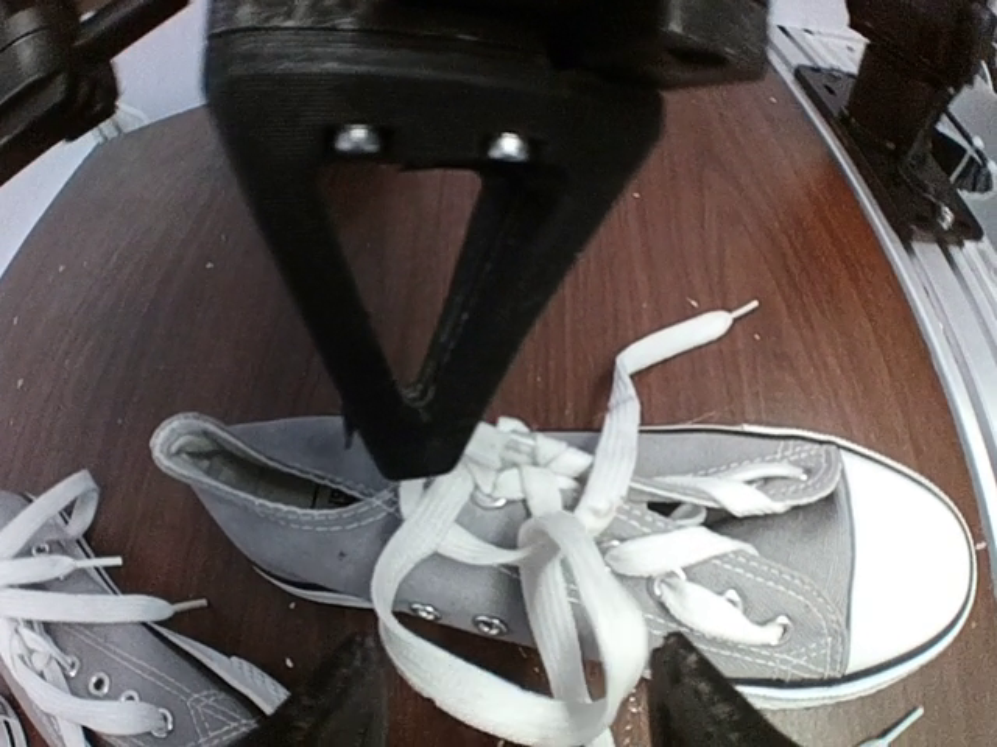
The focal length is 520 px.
[request] To help someone find the grey sneaker at 95,673, should I tell them to look left of the grey shoe at 832,575 in the image?
(1) yes (2) no
[reply] (1)
[request] Would a left-to-right scan of this photo reach the grey shoe at 832,575 before the grey sneaker at 95,673?
(1) yes (2) no
[reply] (2)
